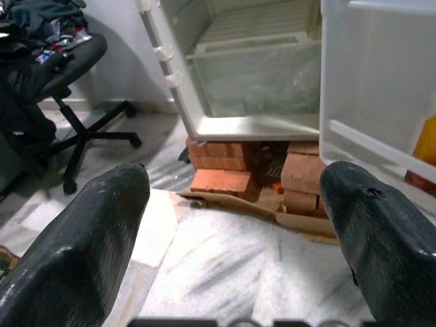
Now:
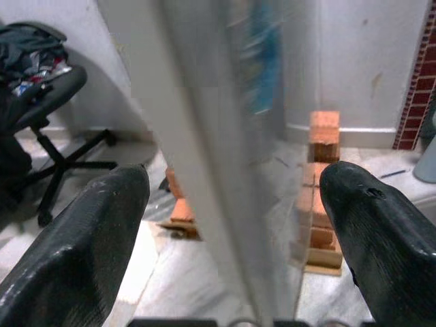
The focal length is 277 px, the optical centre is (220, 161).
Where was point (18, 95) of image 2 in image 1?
[42, 63]
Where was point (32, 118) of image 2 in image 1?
[55, 87]
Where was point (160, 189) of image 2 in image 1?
[179, 160]
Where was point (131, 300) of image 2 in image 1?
[153, 264]
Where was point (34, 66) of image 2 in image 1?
[55, 34]
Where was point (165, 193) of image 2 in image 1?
[185, 164]
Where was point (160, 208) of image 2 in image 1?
[179, 178]
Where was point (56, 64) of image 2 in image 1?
[76, 32]
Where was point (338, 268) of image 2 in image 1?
hidden
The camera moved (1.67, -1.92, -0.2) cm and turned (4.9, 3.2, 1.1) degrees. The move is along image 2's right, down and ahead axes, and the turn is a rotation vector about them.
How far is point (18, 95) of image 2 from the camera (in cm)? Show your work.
Same point in image 1: (42, 63)
Lens distortion: small
Without the rotation = (42, 63) rotated by (-4.9, -3.2, -1.1) degrees = (23, 89)
Disparity in y = 89 - 95 = -6 px, too small to triangulate
Estimated depth ≈ 93.1 cm
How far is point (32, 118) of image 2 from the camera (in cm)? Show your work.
Same point in image 1: (55, 87)
Lens distortion: small
Without the rotation = (55, 87) rotated by (-4.9, -3.2, -1.1) degrees = (35, 113)
Disparity in y = 113 - 118 = -5 px, too small to triangulate
Estimated depth ≈ 95.8 cm
